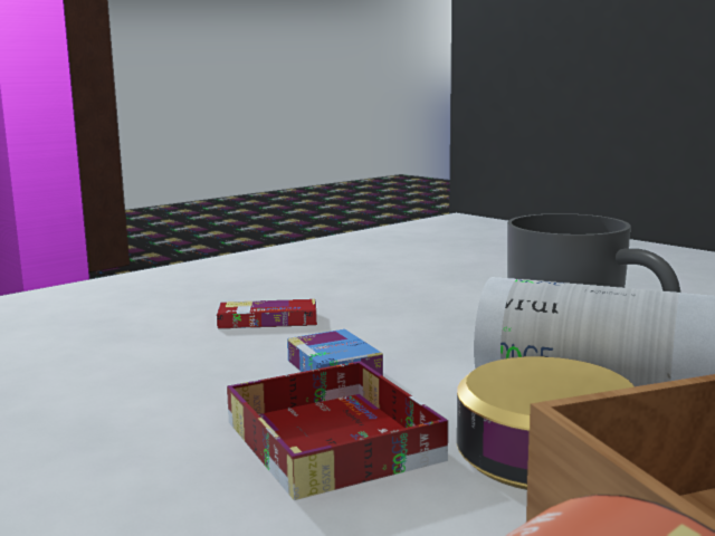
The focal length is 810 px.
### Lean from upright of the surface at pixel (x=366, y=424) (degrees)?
~90°

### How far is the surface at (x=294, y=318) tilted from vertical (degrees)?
~0°

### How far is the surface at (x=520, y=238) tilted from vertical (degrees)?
~1°

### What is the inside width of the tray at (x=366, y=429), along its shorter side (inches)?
~3 in

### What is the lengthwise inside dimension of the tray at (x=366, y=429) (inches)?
~3 in

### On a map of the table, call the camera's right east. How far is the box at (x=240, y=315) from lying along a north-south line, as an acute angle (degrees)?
~86°

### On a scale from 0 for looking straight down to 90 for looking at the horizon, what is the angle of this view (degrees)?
~77°

